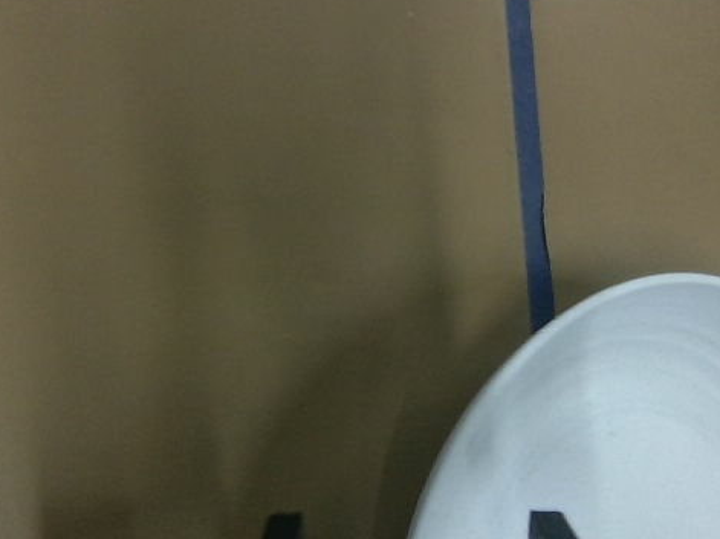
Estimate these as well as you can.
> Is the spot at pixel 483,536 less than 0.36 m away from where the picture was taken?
yes
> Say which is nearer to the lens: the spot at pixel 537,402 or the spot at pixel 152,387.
spot at pixel 152,387
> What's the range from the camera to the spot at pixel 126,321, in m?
0.172
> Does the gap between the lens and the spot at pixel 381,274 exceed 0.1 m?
yes
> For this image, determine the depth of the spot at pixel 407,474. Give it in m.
0.200
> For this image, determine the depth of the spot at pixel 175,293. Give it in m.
0.178
